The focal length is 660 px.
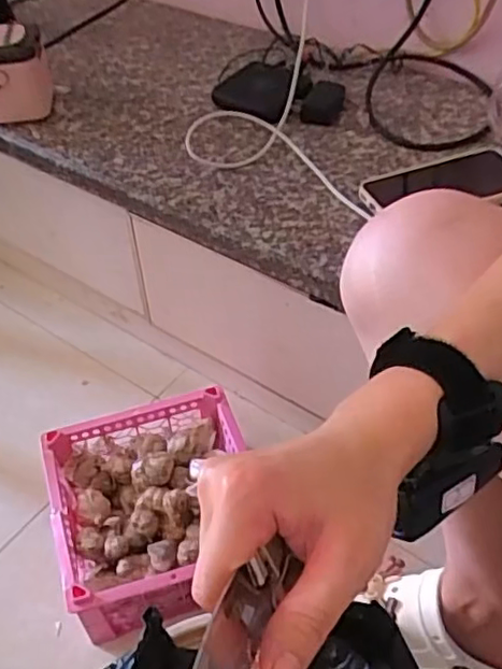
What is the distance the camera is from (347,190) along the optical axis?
719mm

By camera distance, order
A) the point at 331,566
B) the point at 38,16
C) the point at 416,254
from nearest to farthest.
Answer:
1. the point at 331,566
2. the point at 416,254
3. the point at 38,16

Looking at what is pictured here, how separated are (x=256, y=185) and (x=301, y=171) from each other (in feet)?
0.182

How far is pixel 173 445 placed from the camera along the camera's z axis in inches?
29.31

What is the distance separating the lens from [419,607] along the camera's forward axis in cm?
59.1

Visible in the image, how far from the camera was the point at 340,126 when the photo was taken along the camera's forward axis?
2.661 feet

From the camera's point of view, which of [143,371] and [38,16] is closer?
[143,371]

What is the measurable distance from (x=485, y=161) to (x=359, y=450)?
1.792 feet

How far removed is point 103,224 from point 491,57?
1.662 ft

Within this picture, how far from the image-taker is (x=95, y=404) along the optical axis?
0.912 m

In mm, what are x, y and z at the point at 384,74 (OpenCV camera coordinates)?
(168, -328, 879)

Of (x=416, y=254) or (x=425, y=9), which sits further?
(x=425, y=9)

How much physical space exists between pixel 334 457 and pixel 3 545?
633mm

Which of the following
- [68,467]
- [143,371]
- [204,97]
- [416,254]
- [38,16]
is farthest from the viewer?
[38,16]

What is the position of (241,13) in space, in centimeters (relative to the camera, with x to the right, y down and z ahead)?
(-1.9, -53.5, 115.1)

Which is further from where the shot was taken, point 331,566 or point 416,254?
point 416,254

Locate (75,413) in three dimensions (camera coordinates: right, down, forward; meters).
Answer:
(-0.246, 0.111, 0.902)

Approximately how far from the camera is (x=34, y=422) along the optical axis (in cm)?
88.9

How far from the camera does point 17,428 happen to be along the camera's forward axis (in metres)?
0.882

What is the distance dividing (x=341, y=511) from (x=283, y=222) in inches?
18.56

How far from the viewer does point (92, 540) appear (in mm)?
672

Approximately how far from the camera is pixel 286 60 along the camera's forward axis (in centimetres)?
91.6

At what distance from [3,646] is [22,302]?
1.884 feet
